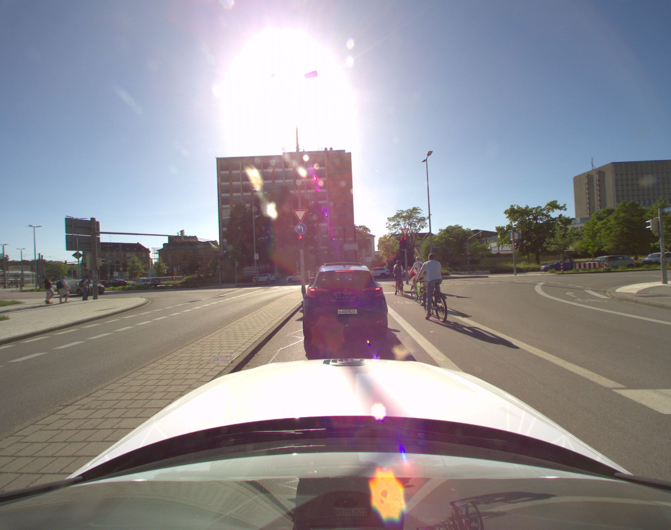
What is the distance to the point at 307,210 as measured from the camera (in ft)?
46.3

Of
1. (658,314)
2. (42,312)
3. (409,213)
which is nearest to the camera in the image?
(658,314)

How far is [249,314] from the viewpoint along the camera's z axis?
24.7ft

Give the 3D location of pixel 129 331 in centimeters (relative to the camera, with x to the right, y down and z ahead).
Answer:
(-573, 182, 684)

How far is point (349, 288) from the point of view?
4.98 m

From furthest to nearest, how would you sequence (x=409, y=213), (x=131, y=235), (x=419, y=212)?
(x=409, y=213) → (x=419, y=212) → (x=131, y=235)

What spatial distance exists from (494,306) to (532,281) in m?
9.61

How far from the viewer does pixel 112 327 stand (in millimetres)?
7518

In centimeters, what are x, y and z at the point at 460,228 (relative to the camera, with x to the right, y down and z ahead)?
(2164, -628, 4513)

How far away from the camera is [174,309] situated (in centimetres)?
1057

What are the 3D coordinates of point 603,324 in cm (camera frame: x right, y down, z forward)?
(618, 142, 590)

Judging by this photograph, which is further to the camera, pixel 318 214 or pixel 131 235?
pixel 318 214

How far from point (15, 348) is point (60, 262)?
74820 millimetres

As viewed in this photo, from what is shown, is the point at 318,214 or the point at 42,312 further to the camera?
the point at 318,214

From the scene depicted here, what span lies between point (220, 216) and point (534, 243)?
264 ft

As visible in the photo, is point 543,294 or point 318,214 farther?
point 318,214

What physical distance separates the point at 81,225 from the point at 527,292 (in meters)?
29.6

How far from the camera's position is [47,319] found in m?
9.77

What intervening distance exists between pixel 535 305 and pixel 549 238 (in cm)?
4411

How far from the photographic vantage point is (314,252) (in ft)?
214

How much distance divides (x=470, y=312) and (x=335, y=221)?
73930 millimetres

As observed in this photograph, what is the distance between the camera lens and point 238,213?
167 feet

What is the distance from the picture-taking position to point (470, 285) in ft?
51.1
